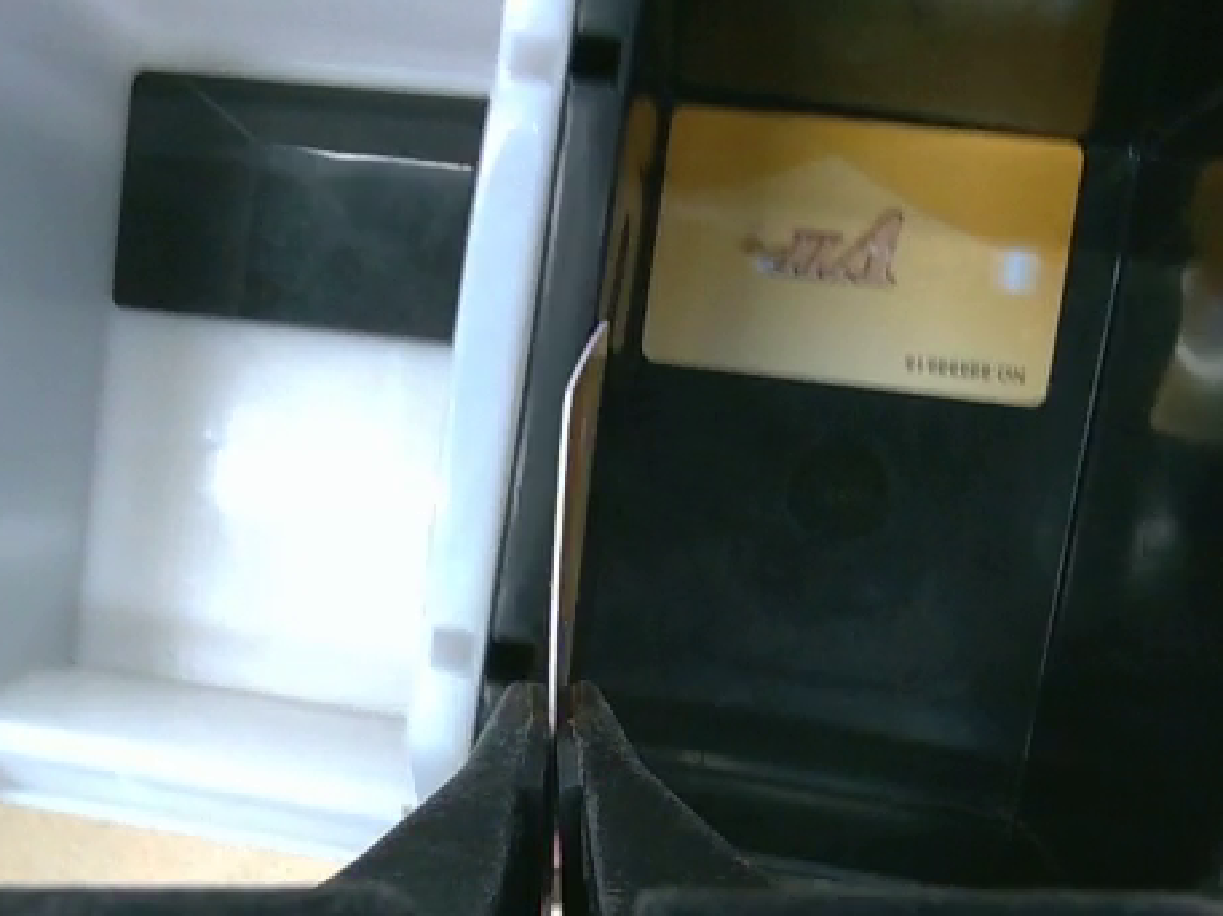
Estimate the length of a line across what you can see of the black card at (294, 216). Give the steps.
Physical size ≈ 5.2 cm
Opposite edges: (282, 323), (309, 86)
Apparent size = √((309 − 282)² + (323 − 86)²) = 239 px
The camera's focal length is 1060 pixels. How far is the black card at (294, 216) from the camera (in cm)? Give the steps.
Distance from the camera = focal length × physical size ÷ apparent size = 1060 × 5.2 ÷ 239 = 23.1 cm
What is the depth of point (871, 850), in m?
0.218
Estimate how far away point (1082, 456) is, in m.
0.222
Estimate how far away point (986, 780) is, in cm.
23.0
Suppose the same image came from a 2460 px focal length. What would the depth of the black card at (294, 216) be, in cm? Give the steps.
Distance from the camera = focal length × physical size ÷ apparent size = 2460 × 5.2 ÷ 239 = 53.5 cm
